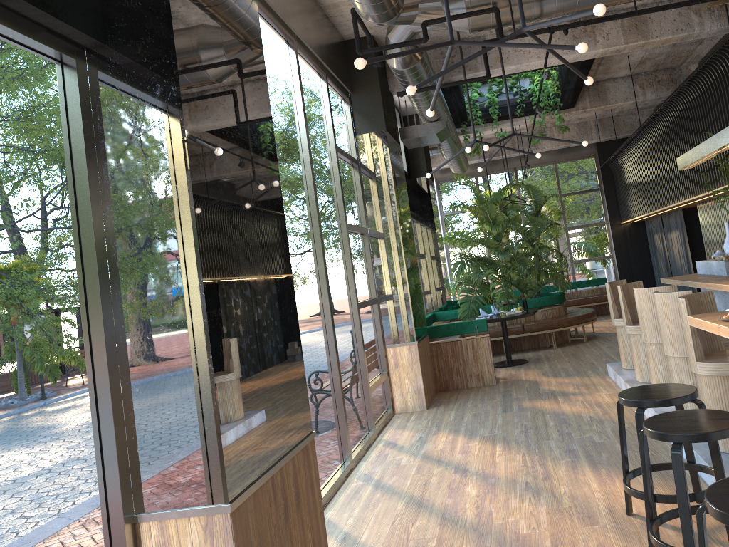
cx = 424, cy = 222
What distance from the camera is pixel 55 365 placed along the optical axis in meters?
2.19

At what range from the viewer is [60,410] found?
2.19m

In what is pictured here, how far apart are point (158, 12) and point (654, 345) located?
15.4ft

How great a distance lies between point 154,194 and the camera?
8.11 ft

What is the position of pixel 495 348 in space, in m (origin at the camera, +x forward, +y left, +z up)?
(10.97, -1.24, -2.18)

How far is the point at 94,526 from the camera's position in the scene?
2260 millimetres

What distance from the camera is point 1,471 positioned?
6.25 ft

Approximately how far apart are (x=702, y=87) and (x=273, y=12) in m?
5.60

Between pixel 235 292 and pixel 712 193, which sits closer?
pixel 235 292

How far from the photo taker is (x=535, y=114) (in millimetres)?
7838

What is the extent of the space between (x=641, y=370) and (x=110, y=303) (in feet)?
17.1

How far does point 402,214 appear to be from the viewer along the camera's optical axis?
7717mm

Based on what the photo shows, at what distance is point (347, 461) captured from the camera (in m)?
5.28

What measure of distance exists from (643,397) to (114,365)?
2558 millimetres

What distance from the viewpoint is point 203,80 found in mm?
2708

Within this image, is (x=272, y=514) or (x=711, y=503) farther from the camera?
(x=272, y=514)

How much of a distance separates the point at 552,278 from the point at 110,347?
32.3 feet

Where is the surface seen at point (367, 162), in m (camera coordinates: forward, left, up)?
(7.47, 0.68, 0.71)

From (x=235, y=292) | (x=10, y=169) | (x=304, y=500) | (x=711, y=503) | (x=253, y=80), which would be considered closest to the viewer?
(x=711, y=503)

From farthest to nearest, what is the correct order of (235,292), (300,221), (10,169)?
(300,221), (235,292), (10,169)

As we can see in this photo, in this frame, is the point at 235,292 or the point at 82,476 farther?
the point at 235,292

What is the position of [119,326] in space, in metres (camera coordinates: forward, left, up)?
(2.46, 1.18, -0.40)

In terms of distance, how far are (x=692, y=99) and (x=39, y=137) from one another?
8130 mm
